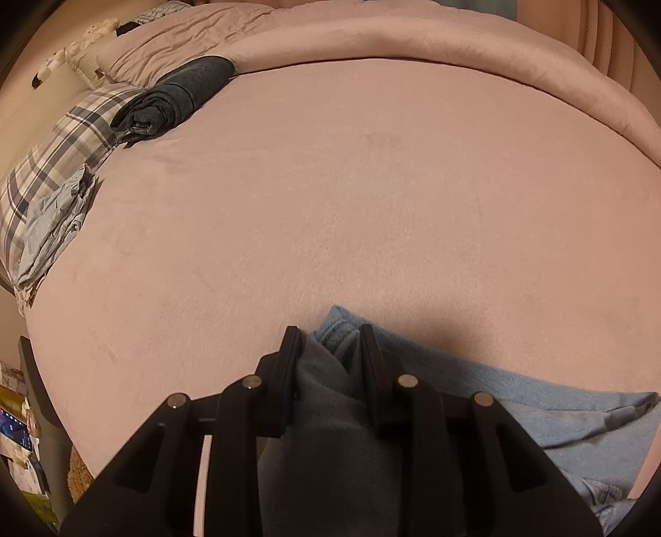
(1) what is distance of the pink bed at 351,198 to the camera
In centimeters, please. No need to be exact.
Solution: Along the camera's viewing axis, the pink bed at 351,198 is 16 centimeters out.
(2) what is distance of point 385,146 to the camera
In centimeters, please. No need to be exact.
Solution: Along the camera's viewing axis, point 385,146 is 18 centimeters out.
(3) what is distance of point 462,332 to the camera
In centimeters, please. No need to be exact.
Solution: Along the camera's viewing axis, point 462,332 is 11 centimeters out.
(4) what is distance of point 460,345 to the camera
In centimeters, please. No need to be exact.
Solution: Along the camera's viewing axis, point 460,345 is 10 centimeters out.
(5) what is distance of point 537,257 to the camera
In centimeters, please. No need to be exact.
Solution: Along the camera's viewing axis, point 537,257 is 12 centimeters out.
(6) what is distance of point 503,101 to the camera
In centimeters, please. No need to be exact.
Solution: Along the camera's viewing axis, point 503,101 is 21 centimeters out.
